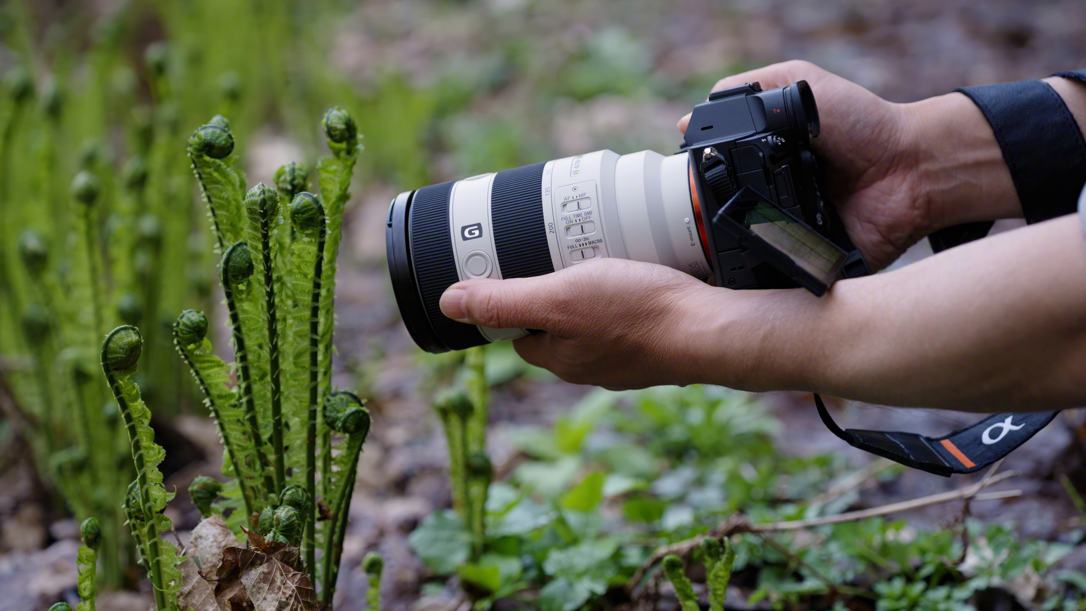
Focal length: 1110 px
**Question:** How wide does the lens barrel at (535, 232) measure? Measure in cm. Leave out the unit.
**Answer:** 8.2

**Question:** Give me the longest visible dimension of the lens barrel at (535, 232). Measure in cm. Leave out the unit.
**Answer:** 15.6

**Question:** Which is closer to where the photo was taken from, the dry twig at (814, 522) or the green fern fiddlehead at (333, 214)?
**Answer:** green fern fiddlehead

**Question:** For this image, determine the depth of the orange lens mount ring at (698, 214). Measure in cm. Leave out the unit.
**Answer:** 54.4

**Question:** the camera vs the black rubber zoom ring at (436, 263), which is bigger irl
**Answer:** camera

**Question:** Estimate depth: the lens barrel at (535, 232). Measure in cm. Leave out the unit.
**Answer:** 55.5

